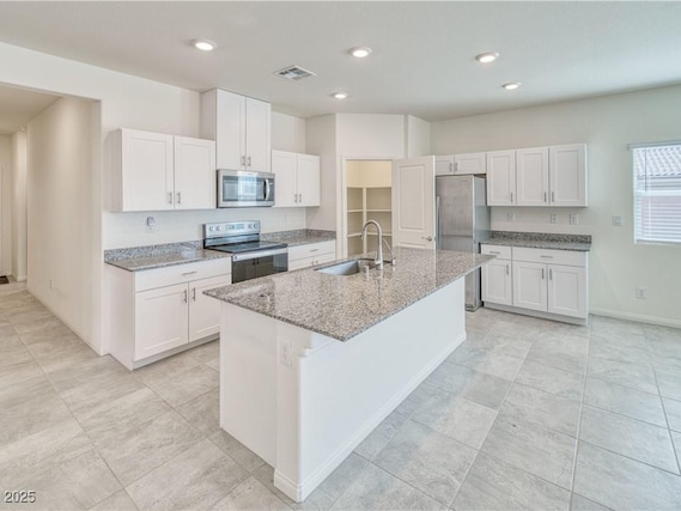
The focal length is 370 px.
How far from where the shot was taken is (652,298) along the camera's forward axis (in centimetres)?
408

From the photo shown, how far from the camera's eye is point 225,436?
2.25 m

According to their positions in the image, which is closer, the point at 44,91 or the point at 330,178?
the point at 44,91

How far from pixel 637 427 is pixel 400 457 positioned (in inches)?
60.8

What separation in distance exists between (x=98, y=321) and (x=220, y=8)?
293 centimetres

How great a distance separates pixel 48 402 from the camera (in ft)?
8.84

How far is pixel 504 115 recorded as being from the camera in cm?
491

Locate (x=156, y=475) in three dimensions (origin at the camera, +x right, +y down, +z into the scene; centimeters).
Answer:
(-96, 115, 195)

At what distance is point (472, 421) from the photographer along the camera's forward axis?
93.0 inches

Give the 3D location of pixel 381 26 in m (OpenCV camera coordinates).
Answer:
(0.29, -1.59, 2.55)

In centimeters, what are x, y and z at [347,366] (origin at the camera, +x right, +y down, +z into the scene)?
(4, 61, 202)

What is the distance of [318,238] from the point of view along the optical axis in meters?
5.03

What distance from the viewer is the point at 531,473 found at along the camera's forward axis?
1.90 m

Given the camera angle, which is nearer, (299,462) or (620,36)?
(299,462)

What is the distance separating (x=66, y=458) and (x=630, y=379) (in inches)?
154

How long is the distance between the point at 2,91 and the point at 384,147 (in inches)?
173

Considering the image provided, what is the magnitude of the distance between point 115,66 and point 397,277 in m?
3.10

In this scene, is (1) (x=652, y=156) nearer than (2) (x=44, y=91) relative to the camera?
No

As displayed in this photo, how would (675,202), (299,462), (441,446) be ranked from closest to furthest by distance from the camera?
(299,462), (441,446), (675,202)

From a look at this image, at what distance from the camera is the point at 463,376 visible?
297 cm

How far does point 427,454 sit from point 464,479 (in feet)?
0.80

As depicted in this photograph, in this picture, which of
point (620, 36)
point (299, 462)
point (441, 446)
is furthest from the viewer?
point (620, 36)

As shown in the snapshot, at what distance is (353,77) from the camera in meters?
3.56
